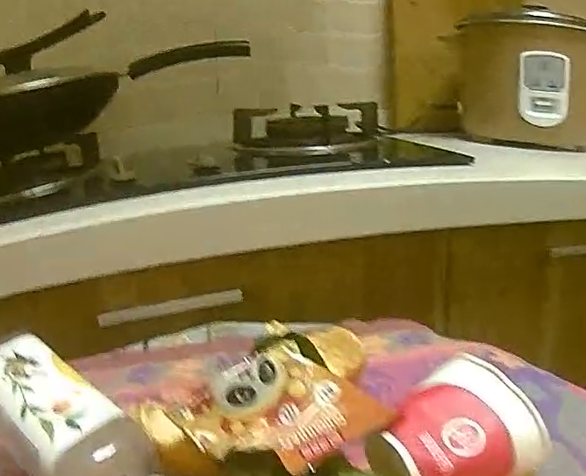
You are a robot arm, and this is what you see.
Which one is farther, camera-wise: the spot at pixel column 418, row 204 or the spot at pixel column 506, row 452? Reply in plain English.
The more distant is the spot at pixel column 418, row 204.
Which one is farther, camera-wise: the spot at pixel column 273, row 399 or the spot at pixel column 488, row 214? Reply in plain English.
The more distant is the spot at pixel column 488, row 214.
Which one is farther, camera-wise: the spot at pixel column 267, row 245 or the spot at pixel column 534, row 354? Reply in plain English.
The more distant is the spot at pixel column 534, row 354.
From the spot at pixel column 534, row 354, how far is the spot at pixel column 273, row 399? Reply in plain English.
I'd say 493 millimetres.
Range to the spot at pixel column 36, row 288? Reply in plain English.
Maybe 472 millimetres.
